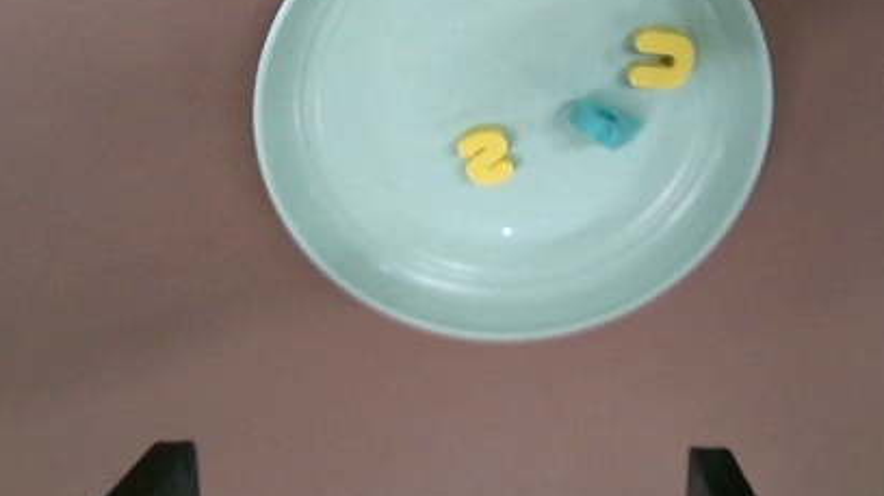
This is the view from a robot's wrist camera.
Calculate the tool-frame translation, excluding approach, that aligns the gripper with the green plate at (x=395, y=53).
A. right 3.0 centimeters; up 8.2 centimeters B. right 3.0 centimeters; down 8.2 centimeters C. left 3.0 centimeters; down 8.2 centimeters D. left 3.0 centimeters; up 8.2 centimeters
D. left 3.0 centimeters; up 8.2 centimeters
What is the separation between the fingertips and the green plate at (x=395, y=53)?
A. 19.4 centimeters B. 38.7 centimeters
A. 19.4 centimeters
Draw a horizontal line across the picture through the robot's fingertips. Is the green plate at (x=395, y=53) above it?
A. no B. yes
B. yes
